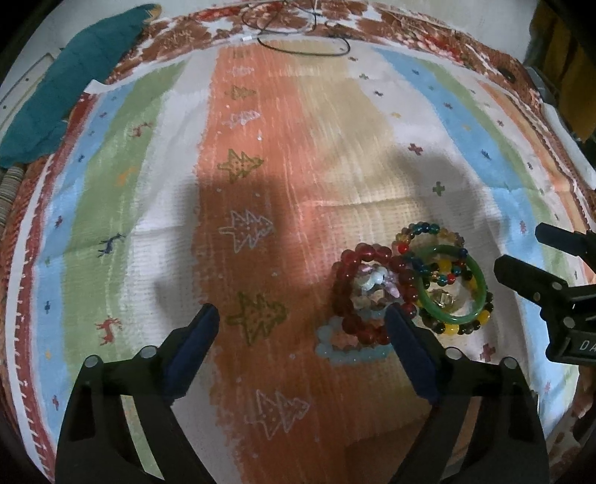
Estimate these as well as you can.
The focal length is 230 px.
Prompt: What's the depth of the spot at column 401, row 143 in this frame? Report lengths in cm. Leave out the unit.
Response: 22.2

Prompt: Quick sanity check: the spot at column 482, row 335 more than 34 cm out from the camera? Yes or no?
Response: No

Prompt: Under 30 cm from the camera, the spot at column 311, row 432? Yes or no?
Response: Yes

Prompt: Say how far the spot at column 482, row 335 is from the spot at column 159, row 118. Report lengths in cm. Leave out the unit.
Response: 43.6

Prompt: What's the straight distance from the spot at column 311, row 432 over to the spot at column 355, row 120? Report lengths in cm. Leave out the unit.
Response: 30.0

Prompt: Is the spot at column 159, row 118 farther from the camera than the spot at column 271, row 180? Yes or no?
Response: Yes

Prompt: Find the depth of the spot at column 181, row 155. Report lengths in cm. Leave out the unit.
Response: 19.7

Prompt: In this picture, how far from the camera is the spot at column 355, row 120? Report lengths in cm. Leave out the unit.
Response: 23.1

